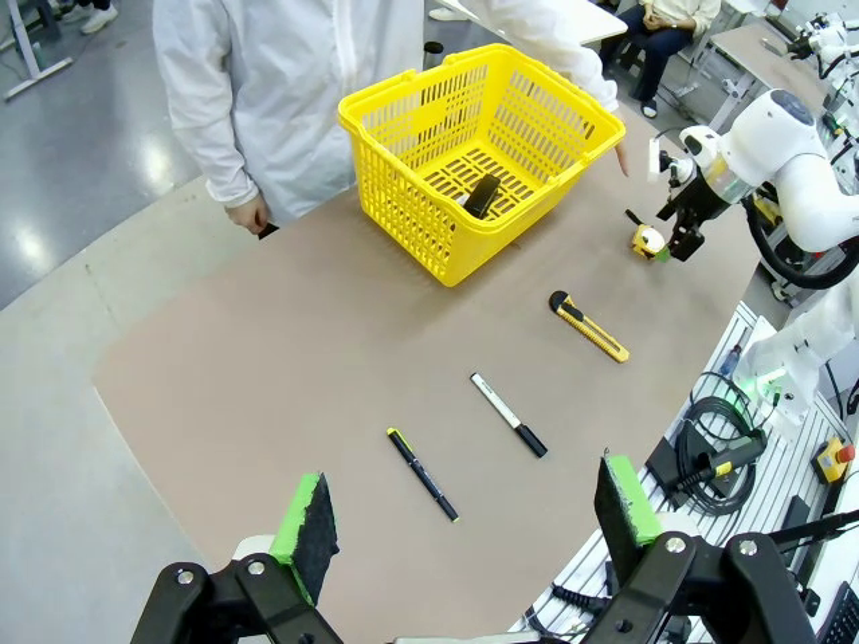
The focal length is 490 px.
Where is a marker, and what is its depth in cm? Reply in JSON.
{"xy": [520, 428], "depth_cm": 59.3}
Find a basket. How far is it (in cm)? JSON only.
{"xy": [490, 113], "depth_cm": 77.0}
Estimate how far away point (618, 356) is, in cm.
66.7
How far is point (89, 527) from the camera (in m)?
1.128
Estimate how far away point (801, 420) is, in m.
0.809
